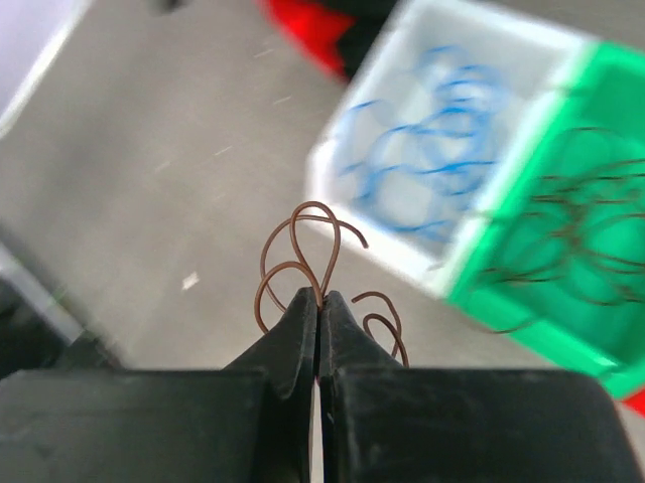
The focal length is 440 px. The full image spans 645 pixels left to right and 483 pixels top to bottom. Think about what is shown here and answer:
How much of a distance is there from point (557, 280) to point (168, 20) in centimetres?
45.0

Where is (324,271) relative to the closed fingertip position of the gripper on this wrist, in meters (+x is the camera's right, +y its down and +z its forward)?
(0.003, 0.005, 0.218)

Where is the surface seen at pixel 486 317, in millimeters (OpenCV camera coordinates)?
(108, 50, 285)

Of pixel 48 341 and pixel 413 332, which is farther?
pixel 48 341

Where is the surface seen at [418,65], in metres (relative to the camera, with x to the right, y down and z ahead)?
(0.075, -0.137, 0.339)

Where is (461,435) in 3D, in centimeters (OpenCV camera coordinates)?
(1.0, 1.4, 3.1)

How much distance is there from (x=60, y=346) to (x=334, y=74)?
1.217 feet

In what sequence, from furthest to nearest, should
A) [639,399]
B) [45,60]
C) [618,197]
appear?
[45,60] → [618,197] → [639,399]

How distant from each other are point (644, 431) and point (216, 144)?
16.04 inches

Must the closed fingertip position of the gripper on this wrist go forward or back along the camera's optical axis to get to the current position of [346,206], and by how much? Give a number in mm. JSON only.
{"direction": "forward", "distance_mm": 182}

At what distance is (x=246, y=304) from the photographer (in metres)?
0.384

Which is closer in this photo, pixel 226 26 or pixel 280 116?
pixel 280 116

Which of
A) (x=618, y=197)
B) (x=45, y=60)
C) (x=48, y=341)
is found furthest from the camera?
(x=45, y=60)

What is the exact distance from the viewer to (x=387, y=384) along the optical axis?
0.034 metres

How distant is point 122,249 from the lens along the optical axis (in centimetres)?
43.5

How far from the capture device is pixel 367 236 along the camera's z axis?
320mm

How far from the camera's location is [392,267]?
0.317 metres

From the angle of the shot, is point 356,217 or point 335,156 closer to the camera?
point 335,156

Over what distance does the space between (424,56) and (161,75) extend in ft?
0.900

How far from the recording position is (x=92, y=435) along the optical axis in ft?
0.103

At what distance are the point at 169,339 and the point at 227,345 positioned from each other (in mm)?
60

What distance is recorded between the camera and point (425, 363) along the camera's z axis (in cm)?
32.9

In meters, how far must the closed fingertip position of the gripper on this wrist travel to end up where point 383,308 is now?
0.207

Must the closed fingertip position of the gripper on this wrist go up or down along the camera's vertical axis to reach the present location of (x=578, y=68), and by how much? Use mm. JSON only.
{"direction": "up", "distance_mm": 122}

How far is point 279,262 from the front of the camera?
1.248ft

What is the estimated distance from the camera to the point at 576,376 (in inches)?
1.36

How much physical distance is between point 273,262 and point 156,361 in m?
0.149
